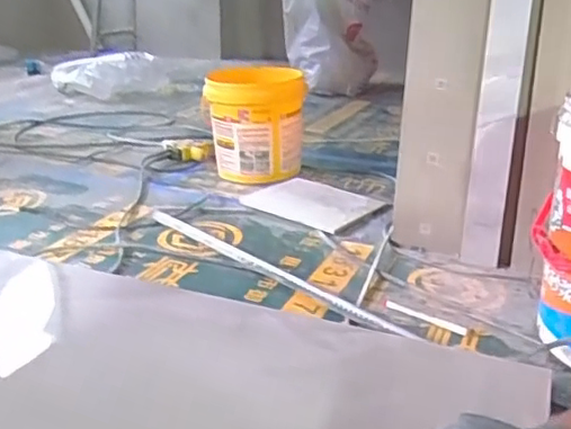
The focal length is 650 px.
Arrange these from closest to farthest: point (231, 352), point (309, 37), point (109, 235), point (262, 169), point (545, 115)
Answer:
point (231, 352), point (545, 115), point (109, 235), point (262, 169), point (309, 37)

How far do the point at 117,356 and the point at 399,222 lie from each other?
26.03 inches

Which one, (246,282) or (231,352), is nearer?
(231,352)

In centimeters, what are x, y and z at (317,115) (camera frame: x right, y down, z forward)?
(10.7, -33.5, 217.5)

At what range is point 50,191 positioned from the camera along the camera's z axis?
5.058 ft

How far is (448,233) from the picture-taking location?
124.5cm

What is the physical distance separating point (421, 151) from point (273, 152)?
0.467 meters

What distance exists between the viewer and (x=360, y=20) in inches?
110.01

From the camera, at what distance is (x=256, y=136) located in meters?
1.532

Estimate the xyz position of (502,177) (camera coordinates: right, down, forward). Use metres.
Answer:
(0.378, -0.065, 1.115)

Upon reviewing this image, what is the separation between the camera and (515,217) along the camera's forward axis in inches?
44.68

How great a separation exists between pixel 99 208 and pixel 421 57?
760 mm

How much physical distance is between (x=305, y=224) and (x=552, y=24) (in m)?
0.594

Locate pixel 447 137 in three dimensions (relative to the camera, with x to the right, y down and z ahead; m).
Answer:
(0.296, -0.140, 1.169)

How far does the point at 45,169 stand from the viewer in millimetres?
1693

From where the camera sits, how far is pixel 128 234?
1285mm

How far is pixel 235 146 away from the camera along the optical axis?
5.097 feet

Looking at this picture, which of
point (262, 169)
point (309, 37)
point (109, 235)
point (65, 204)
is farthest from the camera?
point (309, 37)

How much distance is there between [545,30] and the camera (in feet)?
3.679

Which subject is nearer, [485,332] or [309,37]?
[485,332]

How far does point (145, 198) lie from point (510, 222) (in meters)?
0.792

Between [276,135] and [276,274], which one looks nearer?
[276,274]

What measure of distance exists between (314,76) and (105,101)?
2.739 ft
